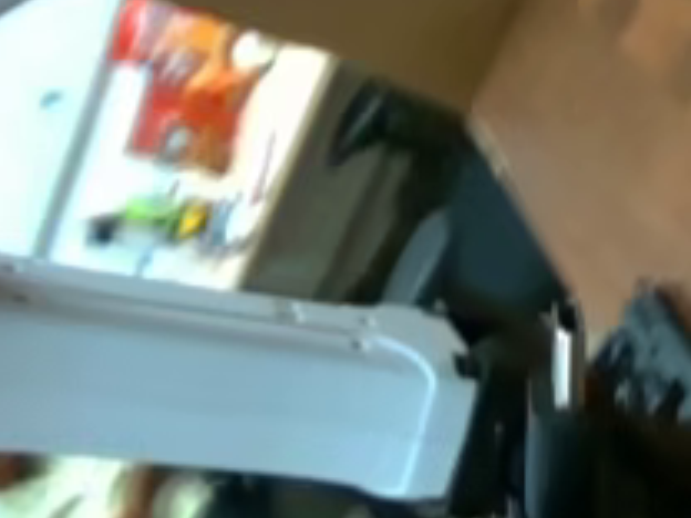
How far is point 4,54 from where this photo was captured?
7.729 ft

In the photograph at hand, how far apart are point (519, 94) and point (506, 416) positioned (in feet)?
1.672

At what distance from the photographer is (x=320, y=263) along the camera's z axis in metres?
2.230

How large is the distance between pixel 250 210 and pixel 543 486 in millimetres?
2141

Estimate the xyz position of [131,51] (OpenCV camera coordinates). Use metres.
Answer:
(-0.427, -0.434, 2.335)

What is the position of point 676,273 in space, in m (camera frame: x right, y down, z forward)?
(0.182, 0.009, 0.574)

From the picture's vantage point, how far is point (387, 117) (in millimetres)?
2079

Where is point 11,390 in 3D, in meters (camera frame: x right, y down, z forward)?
(-0.097, 0.038, 0.353)

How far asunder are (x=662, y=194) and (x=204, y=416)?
13.48 inches

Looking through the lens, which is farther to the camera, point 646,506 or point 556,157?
point 556,157

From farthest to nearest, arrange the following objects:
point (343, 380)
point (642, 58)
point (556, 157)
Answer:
point (556, 157) > point (642, 58) > point (343, 380)

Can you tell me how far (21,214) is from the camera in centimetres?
250.6

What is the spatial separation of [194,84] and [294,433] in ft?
6.772

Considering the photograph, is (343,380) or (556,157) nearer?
(343,380)

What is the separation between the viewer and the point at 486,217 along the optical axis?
1.495 meters

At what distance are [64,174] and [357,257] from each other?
688 millimetres

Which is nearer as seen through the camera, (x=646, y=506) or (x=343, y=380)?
(x=343, y=380)

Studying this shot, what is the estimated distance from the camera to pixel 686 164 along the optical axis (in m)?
0.593

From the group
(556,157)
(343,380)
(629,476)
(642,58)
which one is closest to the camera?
(343,380)

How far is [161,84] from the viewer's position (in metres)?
2.369

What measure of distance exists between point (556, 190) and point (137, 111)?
1764 millimetres

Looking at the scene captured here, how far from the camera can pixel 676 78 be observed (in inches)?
24.54

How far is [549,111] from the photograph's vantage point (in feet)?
2.576
